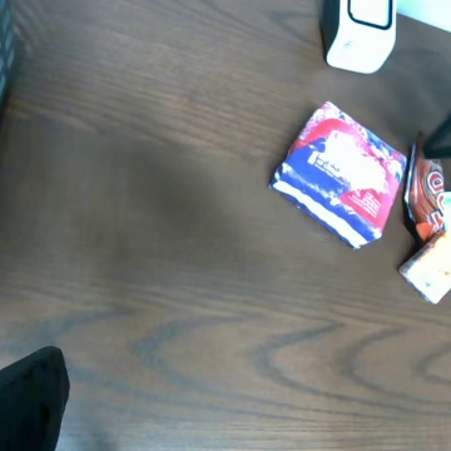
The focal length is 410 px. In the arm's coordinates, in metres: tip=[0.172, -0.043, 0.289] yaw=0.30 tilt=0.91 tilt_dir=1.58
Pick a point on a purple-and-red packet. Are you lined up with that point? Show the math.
Purple-and-red packet: at (340, 171)
Spot straight below the gripper: (138, 390)
Error right in the picture ≈ 0.183 m
Error up in the picture ≈ 0.228 m
Picture right, in the arm's axes = (cos(yaw), sin(yaw)) = (cos(0.30), sin(0.30)) = (0.955, 0.296)
Picture up, in the arm's axes = (-sin(yaw), cos(yaw)) = (-0.296, 0.955)
Move = error right · picture right + error up · picture up = 0.183 · (0.955, 0.296) + 0.228 · (-0.296, 0.955) = (0.107, 0.272) m
Target = tip + move = (0.172, -0.043) + (0.107, 0.272) = (0.279, 0.229) m
Distance to move = √(0.107² + 0.272²) = 0.292 m
Lined up (within 0.02 m)? 0.292 ≥ 0.02, so no
